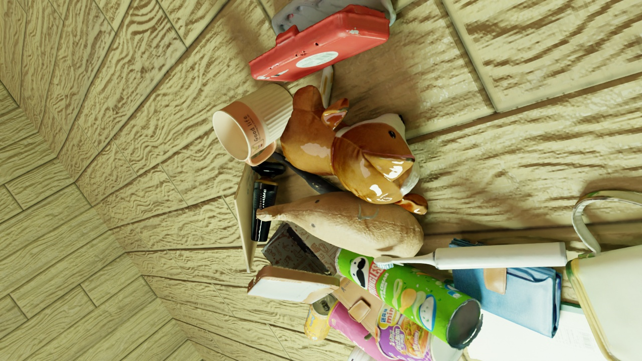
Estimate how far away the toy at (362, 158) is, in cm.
57.3
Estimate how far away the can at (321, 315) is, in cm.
100.6
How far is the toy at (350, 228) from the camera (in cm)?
62.3
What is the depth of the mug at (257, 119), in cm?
71.1
